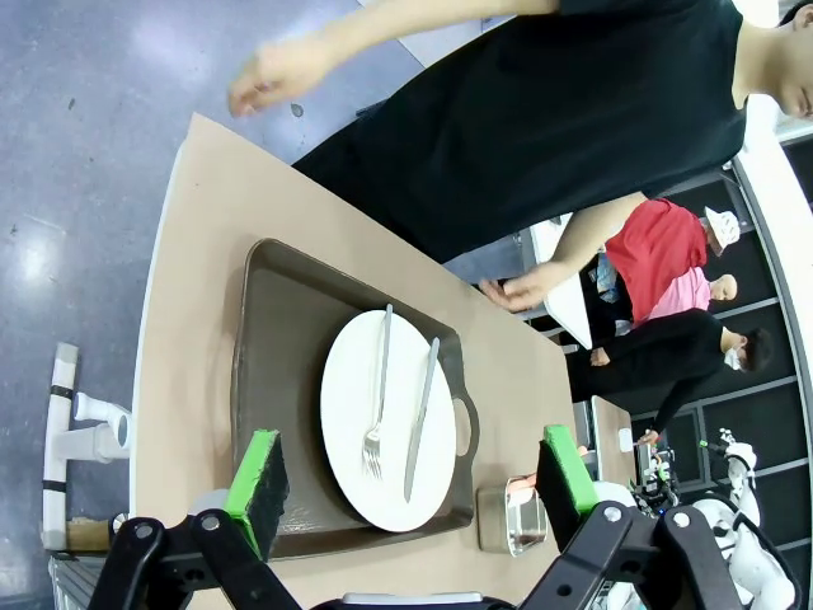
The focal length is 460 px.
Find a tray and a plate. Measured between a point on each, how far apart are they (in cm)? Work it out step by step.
Tray: pixel (300, 301), depth ~ 46.9 cm
Plate: pixel (351, 378), depth ~ 47.6 cm
Difference across the image ~ 9.5 cm
Depth difference = 47.6 - 46.9 = 0.7 cm
Total distance = sqrt(difference across the image**2 + depth difference**2) = sqrt(9.5**2 + 0.7**2) = 9.5 cm
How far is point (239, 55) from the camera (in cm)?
166.6
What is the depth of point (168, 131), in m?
1.315
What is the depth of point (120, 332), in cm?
106.7
